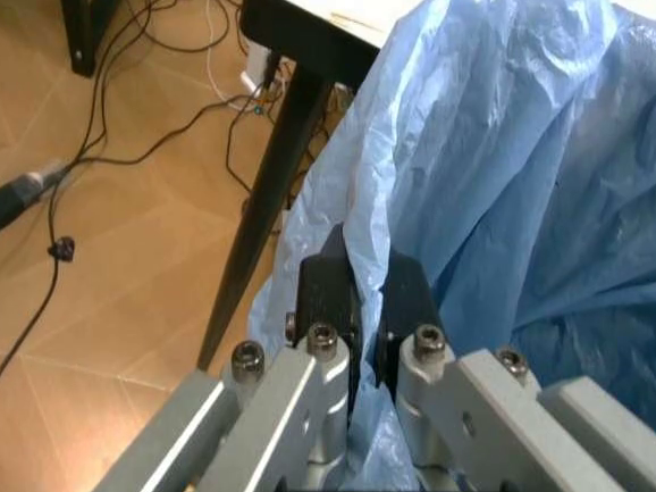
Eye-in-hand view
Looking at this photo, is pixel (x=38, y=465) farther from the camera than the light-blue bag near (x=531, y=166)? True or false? true
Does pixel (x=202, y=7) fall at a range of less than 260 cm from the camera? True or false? true
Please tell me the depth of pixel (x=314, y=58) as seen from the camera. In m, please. 0.316 m
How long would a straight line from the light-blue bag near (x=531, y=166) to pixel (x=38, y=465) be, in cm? 90.4 cm
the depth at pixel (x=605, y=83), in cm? 15.3 cm
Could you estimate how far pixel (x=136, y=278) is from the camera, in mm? 904 mm
